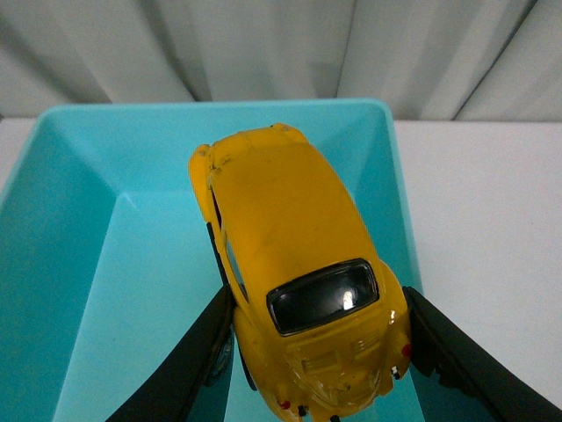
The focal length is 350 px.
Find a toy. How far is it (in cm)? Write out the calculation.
Pixel: (322, 323)
Opposite edges: (233, 292), (375, 251)
Span in the image = sqrt((375 - 233)**2 + (292 - 251)**2) = 148 px
Real span ~ 3.5 cm
Depth = focal length * real span / span in the image = 350 * 3.5 / 148 = 8.3 cm
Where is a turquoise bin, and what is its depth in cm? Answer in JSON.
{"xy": [110, 272], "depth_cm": 28.9}
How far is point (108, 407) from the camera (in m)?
0.239
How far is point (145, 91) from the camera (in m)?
0.320
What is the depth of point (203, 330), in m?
0.076
